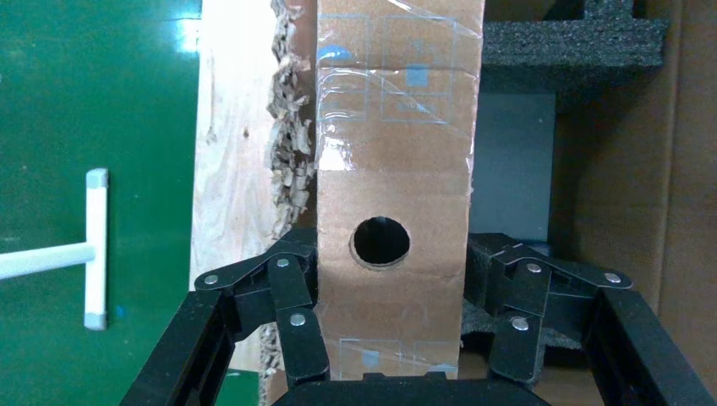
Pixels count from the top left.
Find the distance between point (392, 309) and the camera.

about 13.1 centimeters

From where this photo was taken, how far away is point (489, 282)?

about 12.5 centimeters

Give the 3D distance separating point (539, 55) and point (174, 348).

about 39.0 centimeters

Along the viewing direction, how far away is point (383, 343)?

about 13.3 centimeters

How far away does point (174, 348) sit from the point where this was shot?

about 8.8 centimeters

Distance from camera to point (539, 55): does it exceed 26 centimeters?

yes

